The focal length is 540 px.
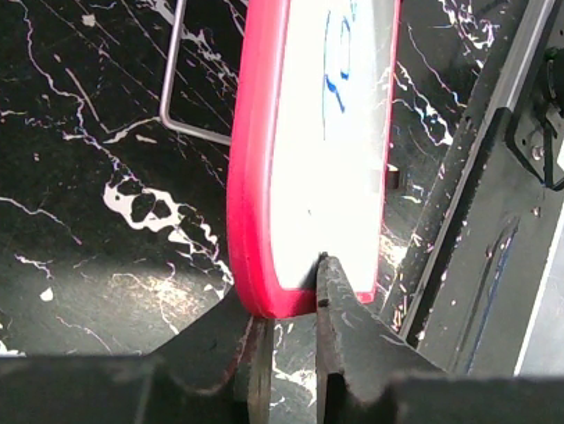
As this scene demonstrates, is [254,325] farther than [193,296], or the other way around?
[193,296]

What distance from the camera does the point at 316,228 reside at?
0.127m

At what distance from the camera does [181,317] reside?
292 millimetres

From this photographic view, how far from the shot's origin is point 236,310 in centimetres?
10.4

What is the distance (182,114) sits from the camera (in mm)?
298

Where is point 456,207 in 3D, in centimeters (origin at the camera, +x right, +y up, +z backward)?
(14.3, 0.3, -44.1)

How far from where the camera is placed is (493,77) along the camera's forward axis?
0.477 metres

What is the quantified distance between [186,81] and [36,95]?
79 mm

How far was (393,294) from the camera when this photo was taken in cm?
39.4

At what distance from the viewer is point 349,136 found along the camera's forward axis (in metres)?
0.165

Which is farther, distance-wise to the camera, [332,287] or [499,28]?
[499,28]

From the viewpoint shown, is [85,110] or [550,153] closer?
[85,110]

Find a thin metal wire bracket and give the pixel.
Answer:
(174, 46)

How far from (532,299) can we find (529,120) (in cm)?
16.2

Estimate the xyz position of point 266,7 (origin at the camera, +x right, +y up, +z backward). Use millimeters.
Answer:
(-3, 32, -85)

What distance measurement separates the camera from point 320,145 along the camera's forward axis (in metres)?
0.126

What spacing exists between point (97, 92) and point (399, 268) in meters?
0.238

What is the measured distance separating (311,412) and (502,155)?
276 mm
